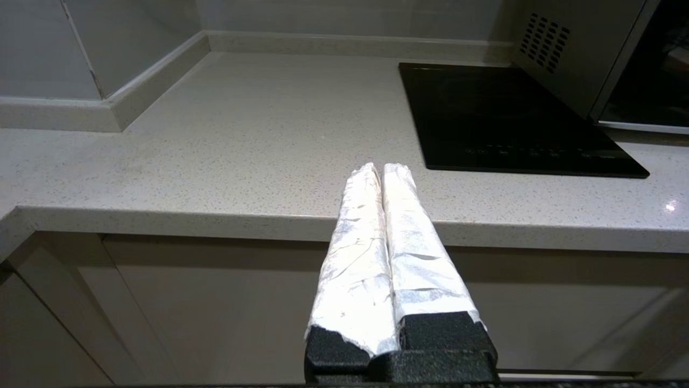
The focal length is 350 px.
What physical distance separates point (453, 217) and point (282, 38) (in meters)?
0.69

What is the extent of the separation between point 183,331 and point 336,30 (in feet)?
2.46

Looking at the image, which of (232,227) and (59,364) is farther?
(59,364)

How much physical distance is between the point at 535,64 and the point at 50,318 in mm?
1006

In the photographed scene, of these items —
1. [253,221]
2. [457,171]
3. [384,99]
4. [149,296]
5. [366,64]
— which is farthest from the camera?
[366,64]

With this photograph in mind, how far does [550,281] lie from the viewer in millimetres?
507

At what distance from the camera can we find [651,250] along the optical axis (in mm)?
423

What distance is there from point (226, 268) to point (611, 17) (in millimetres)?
679

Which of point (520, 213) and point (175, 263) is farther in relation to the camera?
point (175, 263)

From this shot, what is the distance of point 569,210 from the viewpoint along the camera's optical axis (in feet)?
1.40

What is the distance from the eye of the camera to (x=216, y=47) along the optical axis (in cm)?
88.6

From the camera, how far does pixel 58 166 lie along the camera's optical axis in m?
0.47

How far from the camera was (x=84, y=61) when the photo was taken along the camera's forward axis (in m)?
0.48

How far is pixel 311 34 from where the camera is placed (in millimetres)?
873

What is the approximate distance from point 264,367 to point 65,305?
0.37 m

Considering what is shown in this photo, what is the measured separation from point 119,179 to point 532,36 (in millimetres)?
821

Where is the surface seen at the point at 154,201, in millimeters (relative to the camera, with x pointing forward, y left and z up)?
(422, 231, -3)

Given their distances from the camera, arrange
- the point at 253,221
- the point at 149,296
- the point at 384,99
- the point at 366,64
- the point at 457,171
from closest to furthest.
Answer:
the point at 253,221 < the point at 457,171 < the point at 149,296 < the point at 384,99 < the point at 366,64

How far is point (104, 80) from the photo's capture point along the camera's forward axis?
0.52 meters

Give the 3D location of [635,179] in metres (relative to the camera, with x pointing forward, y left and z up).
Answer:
(0.478, -0.401, 0.027)

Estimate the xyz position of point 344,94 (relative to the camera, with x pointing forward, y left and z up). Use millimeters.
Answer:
(680, 1, 202)

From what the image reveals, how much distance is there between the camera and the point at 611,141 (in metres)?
0.55

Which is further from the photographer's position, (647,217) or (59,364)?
(59,364)
